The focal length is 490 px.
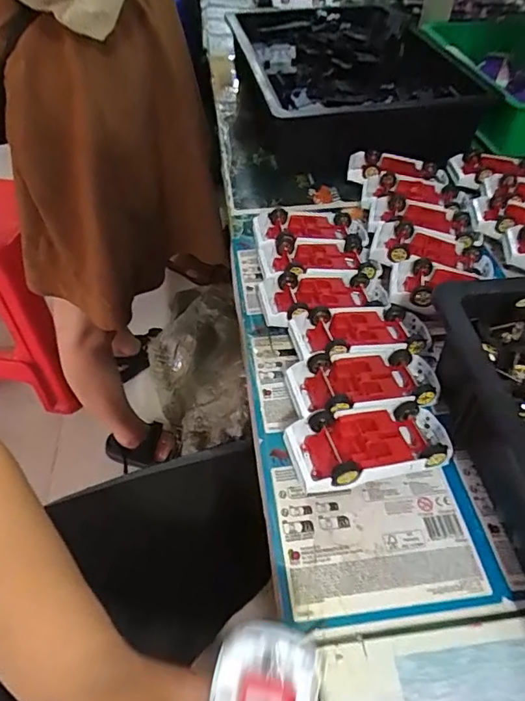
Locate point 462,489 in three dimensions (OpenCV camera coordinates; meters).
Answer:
(0.153, 0.107, 0.371)

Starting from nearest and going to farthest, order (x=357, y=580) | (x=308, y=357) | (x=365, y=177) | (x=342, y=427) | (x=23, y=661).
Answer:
1. (x=23, y=661)
2. (x=357, y=580)
3. (x=342, y=427)
4. (x=308, y=357)
5. (x=365, y=177)

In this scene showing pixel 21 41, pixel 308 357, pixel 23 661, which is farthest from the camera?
pixel 21 41

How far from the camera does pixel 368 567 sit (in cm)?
33.4

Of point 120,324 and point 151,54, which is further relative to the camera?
point 120,324

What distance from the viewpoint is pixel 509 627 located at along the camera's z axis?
30.9 cm

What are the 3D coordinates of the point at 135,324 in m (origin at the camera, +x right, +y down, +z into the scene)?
(-0.353, -0.071, 1.350)

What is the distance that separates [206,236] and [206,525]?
0.453m

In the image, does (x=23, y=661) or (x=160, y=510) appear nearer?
(x=23, y=661)

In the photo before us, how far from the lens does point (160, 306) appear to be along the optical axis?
134.5 cm

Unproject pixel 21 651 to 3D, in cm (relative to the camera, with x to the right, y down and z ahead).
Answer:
(-13.3, 16.6, 26.7)

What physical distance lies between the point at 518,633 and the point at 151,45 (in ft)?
2.126

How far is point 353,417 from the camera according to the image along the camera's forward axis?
1.235ft

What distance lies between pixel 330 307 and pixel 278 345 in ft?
0.202

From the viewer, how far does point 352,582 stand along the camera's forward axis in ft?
1.071

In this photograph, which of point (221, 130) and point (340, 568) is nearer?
point (340, 568)

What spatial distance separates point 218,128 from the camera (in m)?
0.728

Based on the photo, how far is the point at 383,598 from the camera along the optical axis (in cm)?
32.0

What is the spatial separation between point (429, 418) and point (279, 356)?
143 millimetres

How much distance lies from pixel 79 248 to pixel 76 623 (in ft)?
1.748

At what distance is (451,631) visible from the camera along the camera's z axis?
0.308 metres

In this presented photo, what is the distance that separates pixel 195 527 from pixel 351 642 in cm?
25.0

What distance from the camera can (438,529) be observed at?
351 mm
